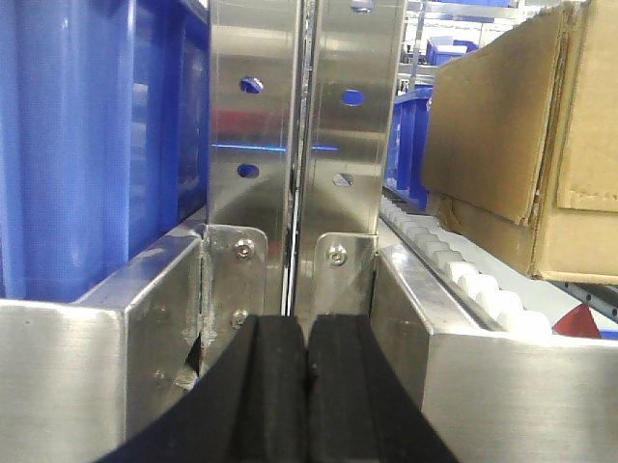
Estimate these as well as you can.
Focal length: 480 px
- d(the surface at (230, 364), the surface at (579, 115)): 302 millimetres.
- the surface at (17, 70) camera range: 189 millimetres.
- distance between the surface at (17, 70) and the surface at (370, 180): 170 millimetres.
